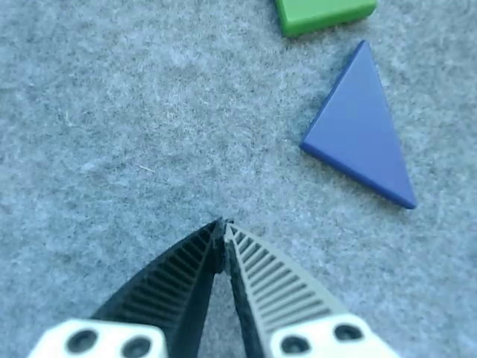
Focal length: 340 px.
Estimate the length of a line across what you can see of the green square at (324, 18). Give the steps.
Physical size ≈ 3.5 cm
Edge pixels: (279, 18), (364, 18)
Apparent size = 364 - 279 = 85 px
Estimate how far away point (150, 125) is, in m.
0.14
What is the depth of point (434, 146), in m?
0.13
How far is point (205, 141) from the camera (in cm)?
13.3
